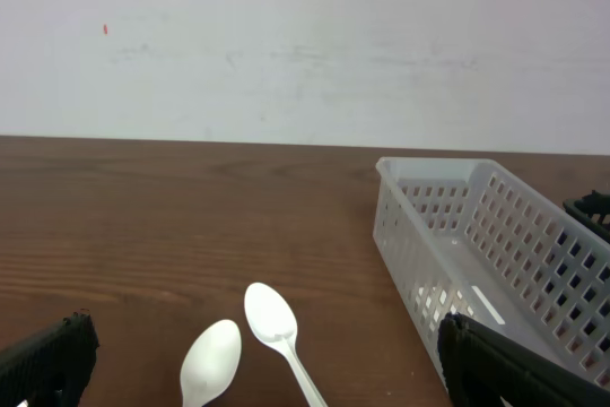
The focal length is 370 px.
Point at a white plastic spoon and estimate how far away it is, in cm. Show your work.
Location: (209, 366)
Edge pixels: (187, 356), (234, 373)
Size in pixels = √((234 - 187)² + (373 - 356)²) = 50 px
Real size ≈ 3.6 cm
Distance from the camera = focal length · real size / size in pixels = 370 · 3.6 / 50 = 26.6 cm
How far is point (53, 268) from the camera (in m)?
0.34
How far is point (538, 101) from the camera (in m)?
0.58
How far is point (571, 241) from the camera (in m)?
0.28
